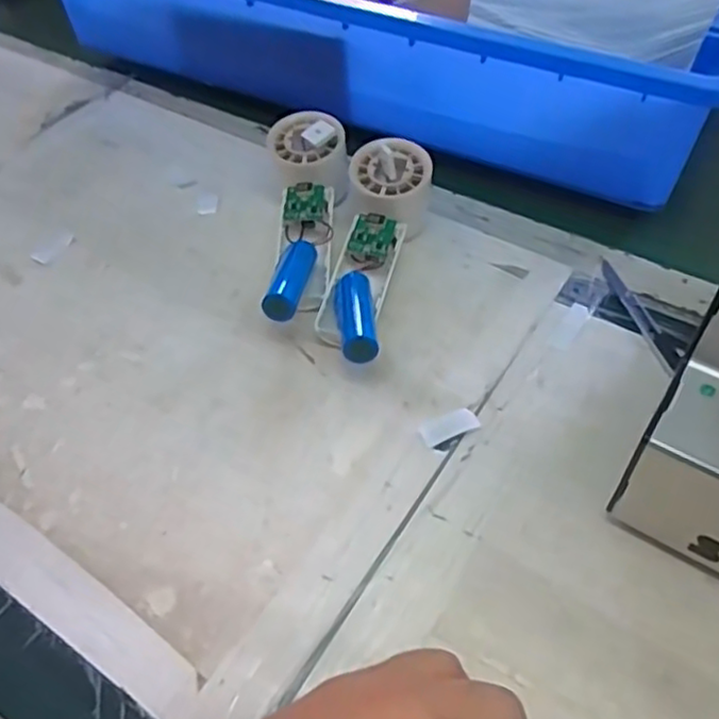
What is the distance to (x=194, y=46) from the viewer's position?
0.625 metres

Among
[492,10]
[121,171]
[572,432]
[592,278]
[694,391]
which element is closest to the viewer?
[694,391]

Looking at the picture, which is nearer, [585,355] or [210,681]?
[210,681]

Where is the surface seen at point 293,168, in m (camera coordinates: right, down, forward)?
(-0.048, -0.138, 0.501)

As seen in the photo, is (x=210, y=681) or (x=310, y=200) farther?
(x=310, y=200)

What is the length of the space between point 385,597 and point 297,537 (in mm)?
58

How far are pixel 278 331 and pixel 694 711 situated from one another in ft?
1.018

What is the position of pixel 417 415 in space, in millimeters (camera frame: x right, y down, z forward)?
(35, 34, 416)

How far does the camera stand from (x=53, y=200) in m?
0.550

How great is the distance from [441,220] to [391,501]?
23.1 cm

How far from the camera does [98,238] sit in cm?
52.4

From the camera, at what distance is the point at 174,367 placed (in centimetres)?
44.8

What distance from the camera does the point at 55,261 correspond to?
0.514 metres

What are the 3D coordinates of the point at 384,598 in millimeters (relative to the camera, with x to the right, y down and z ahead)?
(13, 120, 349)

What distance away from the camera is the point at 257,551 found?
0.367 metres

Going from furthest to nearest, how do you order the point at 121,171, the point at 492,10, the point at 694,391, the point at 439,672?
1. the point at 492,10
2. the point at 121,171
3. the point at 694,391
4. the point at 439,672

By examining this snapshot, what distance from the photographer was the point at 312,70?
571 millimetres

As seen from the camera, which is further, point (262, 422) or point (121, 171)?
point (121, 171)

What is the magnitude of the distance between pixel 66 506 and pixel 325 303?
19.8 centimetres

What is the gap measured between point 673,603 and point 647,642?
26 millimetres

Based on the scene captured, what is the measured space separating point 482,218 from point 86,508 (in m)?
0.338

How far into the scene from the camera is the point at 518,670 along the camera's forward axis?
32.4cm

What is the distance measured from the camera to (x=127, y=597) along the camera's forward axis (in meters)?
0.355
